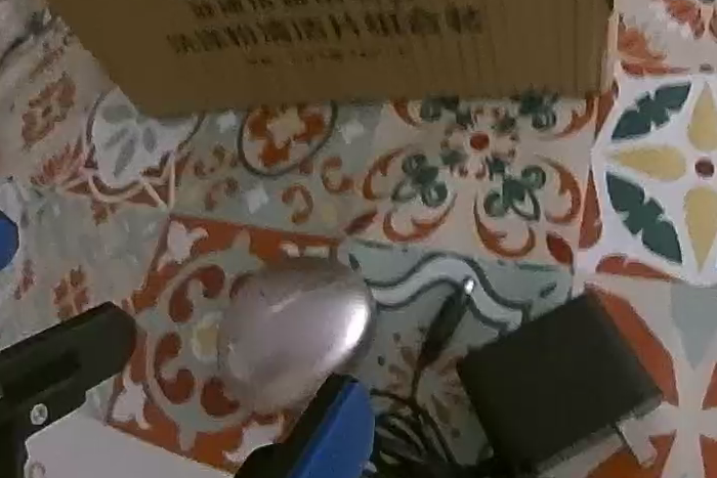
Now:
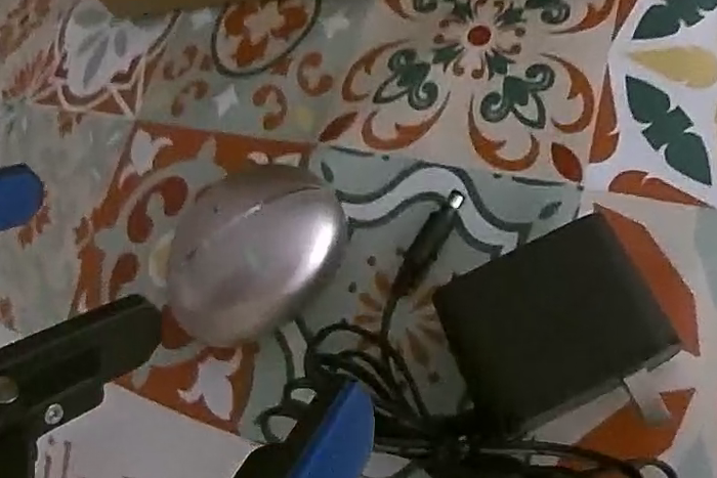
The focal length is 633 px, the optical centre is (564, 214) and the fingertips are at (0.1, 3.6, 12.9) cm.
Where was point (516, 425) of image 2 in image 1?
[530, 467]
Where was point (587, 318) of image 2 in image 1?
[583, 375]
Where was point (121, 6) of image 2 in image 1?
[149, 106]
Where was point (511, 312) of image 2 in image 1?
[519, 373]
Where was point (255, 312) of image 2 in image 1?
[297, 383]
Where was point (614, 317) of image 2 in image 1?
[605, 374]
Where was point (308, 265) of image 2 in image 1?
[343, 343]
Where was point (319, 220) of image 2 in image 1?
[351, 304]
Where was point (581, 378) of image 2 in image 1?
[581, 426]
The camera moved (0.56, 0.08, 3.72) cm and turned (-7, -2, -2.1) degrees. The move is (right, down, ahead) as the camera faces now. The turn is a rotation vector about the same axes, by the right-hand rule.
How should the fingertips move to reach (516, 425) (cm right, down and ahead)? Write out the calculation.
Same point in image 1: (530, 467)
Lens distortion: too large to triangulate
Estimated depth ≈ 14.4 cm
Right of the camera ≈ -1.1 cm
Down from the camera ≈ 5.0 cm
Offset = (right, down, depth) - fingertips = (-1.1, 5.0, 14.4) - (0.1, 3.6, 12.9) = (-1.2, 1.4, 1.5) cm
Between the fingers? maybe
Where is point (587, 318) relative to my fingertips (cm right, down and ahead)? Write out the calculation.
Same point in image 1: (583, 375)
Lens distortion: too large to triangulate
Estimated depth ≈ 15.2 cm
Right of the camera = (x - centre x) * depth / focal length = (587 - 564) * 15.2 / 633 = 0.6 cm
Down from the camera = (y - centre y) * depth / focal length = (318 - 214) * 15.2 / 633 = 2.5 cm
Offset = (right, down, depth) - fingertips = (0.6, 2.5, 15.2) - (0.1, 3.6, 12.9) = (0.5, -1.1, 2.3) cm
Between the fingers? no
